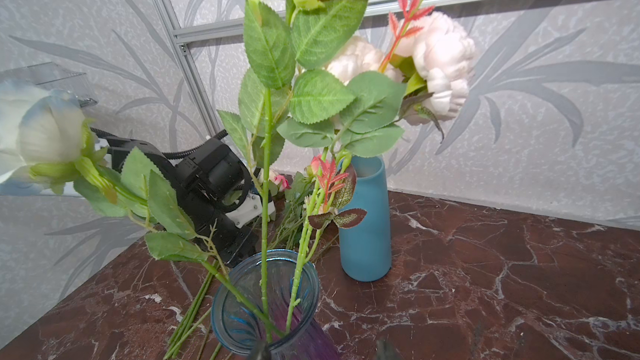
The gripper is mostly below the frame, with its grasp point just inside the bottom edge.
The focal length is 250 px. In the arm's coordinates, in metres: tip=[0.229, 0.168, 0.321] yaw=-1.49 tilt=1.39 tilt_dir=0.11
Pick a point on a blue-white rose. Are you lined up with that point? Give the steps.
Blue-white rose: at (25, 122)
Where the gripper would land if lowered vertically: below the image
Error right in the image ≈ -0.172 m
Error up in the image ≈ 0.113 m
Image right, in the arm's axes = (cos(yaw), sin(yaw)) = (cos(-1.49), sin(-1.49)) = (0.081, -0.997)
Image up, in the arm's axes = (-sin(yaw), cos(yaw)) = (0.997, 0.081)
Move = error right × image right + error up × image up = -0.172 × (0.081, -0.997) + 0.113 × (0.997, 0.081) = (0.099, 0.181) m
Target = tip + move = (0.229, 0.168) + (0.099, 0.181) = (0.328, 0.349) m
Length of the move = √(0.099² + 0.181²) = 0.206 m
Lined up (within 0.02 m)? 0.206 ≥ 0.02, so no
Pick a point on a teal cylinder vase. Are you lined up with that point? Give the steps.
Teal cylinder vase: at (364, 242)
Where the gripper would land if lowered vertically: below the image
Error right in the image ≈ 0.044 m
Error up in the image ≈ 0.255 m
Image right, in the arm's axes = (cos(yaw), sin(yaw)) = (cos(-1.49), sin(-1.49)) = (0.081, -0.997)
Image up, in the arm's axes = (-sin(yaw), cos(yaw)) = (0.997, 0.081)
Move = error right × image right + error up × image up = 0.044 × (0.081, -0.997) + 0.255 × (0.997, 0.081) = (0.258, -0.023) m
Target = tip + move = (0.229, 0.168) + (0.258, -0.023) = (0.487, 0.145) m
Length of the move = √(0.258² + (-0.023)²) = 0.259 m
Lined up (within 0.02 m)? 0.259 ≥ 0.02, so no
